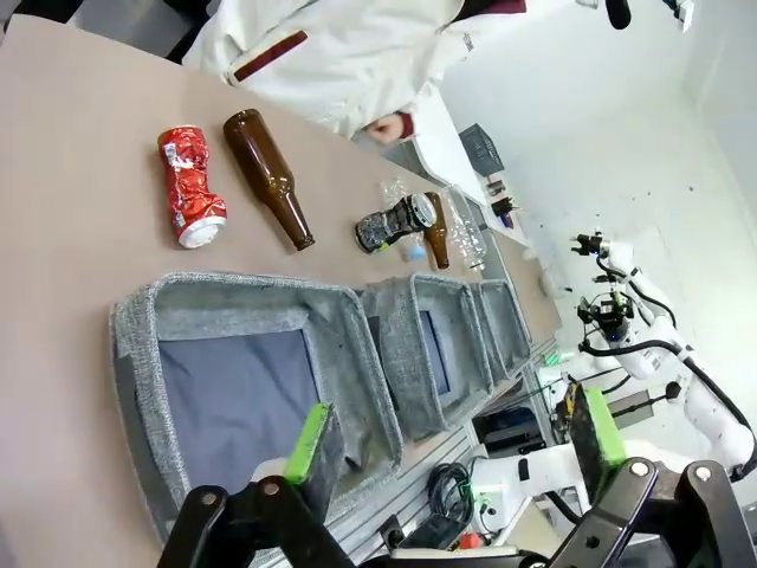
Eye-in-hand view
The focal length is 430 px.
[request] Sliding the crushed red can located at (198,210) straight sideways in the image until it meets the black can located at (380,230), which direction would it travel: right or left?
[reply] right
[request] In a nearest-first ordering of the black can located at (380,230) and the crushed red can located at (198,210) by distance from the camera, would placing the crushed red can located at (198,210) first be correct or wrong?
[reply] correct
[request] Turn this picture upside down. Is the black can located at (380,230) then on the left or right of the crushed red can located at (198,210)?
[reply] left
